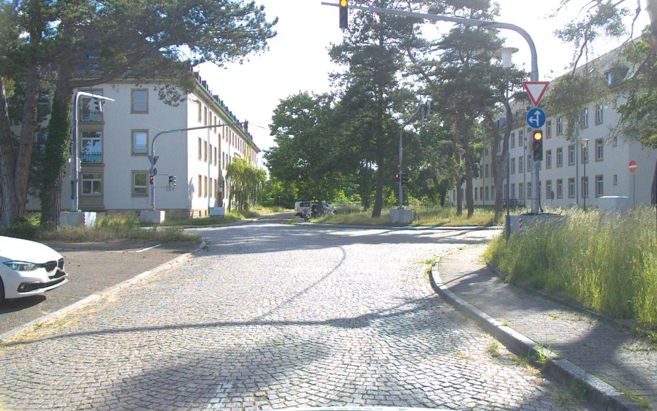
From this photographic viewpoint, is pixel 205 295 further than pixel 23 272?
Yes

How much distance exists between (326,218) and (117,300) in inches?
1397

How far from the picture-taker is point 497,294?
358 inches

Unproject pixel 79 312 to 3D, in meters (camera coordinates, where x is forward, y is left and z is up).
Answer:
(8.75, 4.03, -1.66)

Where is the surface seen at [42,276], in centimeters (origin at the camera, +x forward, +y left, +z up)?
(854, 450, -109)

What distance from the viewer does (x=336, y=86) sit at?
45876mm

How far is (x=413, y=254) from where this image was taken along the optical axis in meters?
17.4

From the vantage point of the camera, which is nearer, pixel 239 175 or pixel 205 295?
pixel 205 295

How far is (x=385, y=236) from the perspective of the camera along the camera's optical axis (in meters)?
26.1

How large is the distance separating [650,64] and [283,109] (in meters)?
44.9

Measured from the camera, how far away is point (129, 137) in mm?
48665

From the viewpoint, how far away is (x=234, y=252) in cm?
1769

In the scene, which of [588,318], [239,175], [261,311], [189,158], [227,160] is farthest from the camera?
[227,160]

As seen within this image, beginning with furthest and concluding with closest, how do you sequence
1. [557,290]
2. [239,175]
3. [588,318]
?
[239,175]
[557,290]
[588,318]

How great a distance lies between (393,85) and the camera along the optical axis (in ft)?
141

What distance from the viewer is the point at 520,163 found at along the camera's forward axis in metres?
77.1

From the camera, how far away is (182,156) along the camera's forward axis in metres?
48.9

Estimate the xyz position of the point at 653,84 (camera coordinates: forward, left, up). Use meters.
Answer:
(17.23, -9.95, 3.49)

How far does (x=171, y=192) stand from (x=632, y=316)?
45.8 meters

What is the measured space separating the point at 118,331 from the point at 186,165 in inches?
1711

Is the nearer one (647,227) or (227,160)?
(647,227)

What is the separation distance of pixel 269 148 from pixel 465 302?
5145cm

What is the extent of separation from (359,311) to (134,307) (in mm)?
3526
